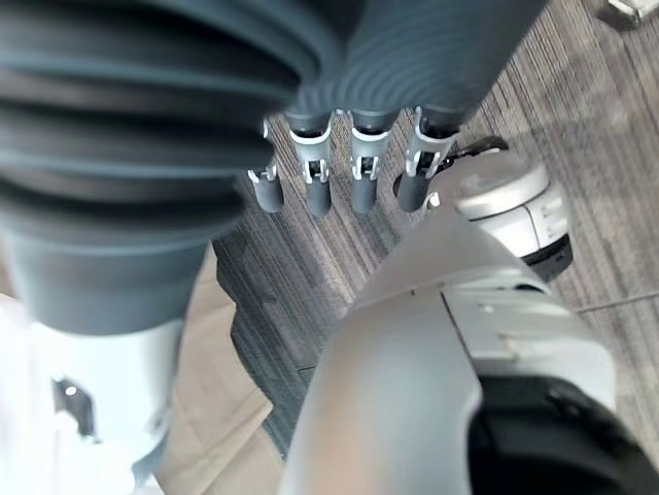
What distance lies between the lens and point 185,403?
0.523 meters

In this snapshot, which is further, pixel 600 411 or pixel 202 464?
pixel 202 464

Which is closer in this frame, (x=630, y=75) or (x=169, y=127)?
(x=169, y=127)

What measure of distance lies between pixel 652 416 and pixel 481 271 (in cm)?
67.3

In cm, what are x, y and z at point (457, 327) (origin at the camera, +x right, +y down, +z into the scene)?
(4.9, 2.2, 11.2)

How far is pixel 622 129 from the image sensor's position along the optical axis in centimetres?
42.1

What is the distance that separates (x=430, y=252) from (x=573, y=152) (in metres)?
0.448

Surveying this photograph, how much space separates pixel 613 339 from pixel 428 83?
0.634 meters

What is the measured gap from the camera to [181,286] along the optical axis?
70mm

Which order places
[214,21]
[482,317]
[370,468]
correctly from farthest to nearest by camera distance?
1. [482,317]
2. [370,468]
3. [214,21]

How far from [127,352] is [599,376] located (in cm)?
13.7

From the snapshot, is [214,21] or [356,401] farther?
[356,401]

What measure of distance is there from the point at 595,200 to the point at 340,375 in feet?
1.762

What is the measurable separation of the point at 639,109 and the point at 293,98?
0.563 meters

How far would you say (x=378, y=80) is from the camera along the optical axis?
86 millimetres

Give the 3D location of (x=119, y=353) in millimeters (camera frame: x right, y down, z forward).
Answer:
(-42, 19, 71)

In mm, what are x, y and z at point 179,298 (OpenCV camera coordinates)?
(-30, 8, 73)

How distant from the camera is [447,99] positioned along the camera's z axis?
0.348 ft

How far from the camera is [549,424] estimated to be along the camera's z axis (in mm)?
80

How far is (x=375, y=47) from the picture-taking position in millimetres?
73

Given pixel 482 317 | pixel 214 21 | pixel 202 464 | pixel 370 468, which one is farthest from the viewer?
pixel 202 464

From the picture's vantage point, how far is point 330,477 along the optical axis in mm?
94

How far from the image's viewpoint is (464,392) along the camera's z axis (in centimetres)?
9.1
